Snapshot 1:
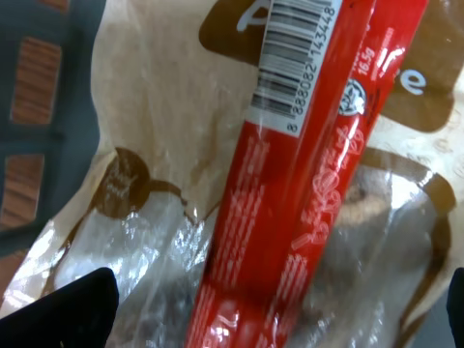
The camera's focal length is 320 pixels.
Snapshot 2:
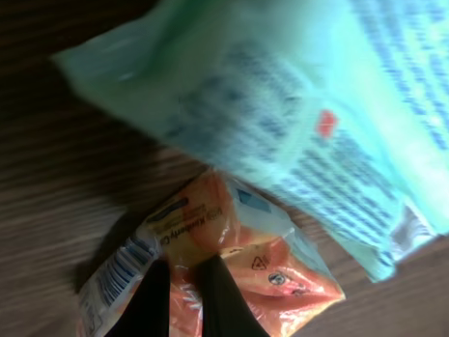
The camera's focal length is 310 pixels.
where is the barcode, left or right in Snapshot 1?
Right

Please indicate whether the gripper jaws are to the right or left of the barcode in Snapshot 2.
Right

